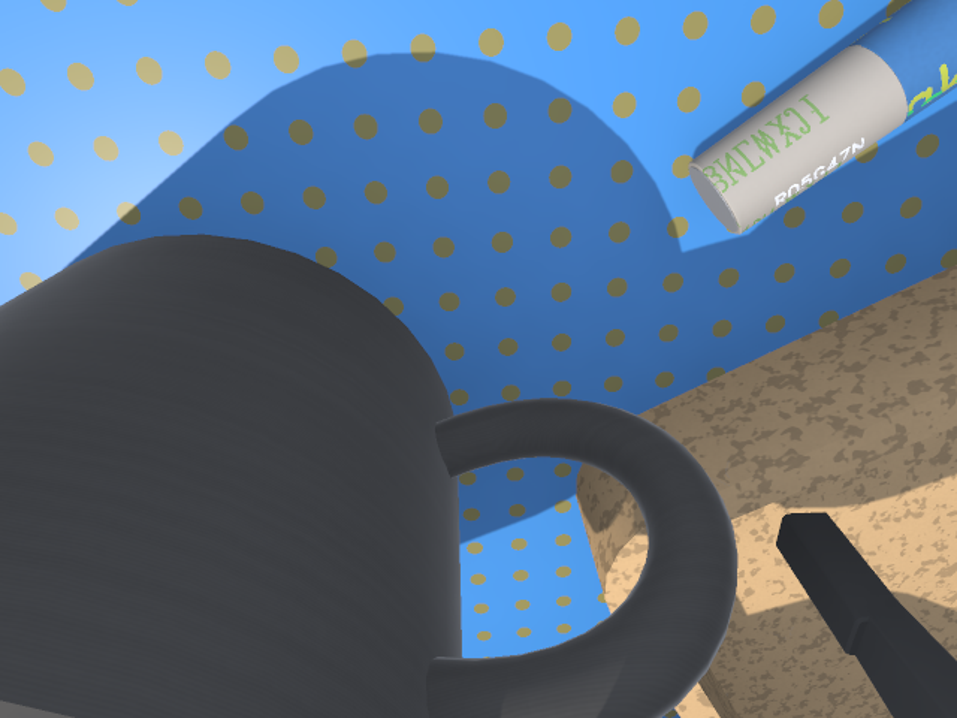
The spot at pixel (x=746, y=115) is located 8.9 centimetres from the end effector's fingertips.
Lining the jaws up with the battery requires a translation of 3.9 centimetres to the right and 8.3 centimetres up.
Only counting the approach direction, the spot at pixel (x=127, y=80) is forward of the fingertip plane by 0.6 centimetres.
